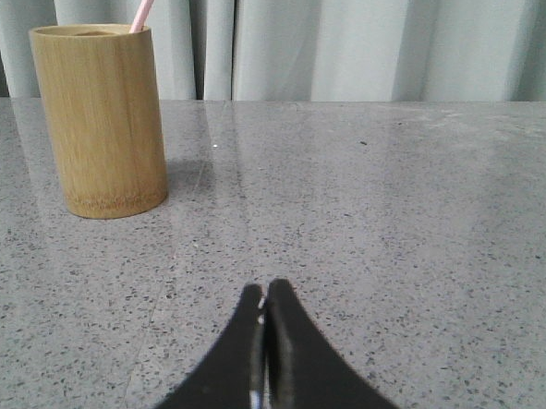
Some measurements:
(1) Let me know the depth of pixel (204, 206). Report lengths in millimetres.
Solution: 355 mm
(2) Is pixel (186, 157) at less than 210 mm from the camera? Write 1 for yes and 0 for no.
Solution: 0
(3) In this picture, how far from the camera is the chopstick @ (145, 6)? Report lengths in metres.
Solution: 0.328 m
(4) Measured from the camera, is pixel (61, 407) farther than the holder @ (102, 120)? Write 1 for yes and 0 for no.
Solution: 0
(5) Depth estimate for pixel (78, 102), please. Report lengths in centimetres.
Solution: 28.9 cm
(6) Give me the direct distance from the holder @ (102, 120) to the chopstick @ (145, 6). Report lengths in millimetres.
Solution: 96 mm
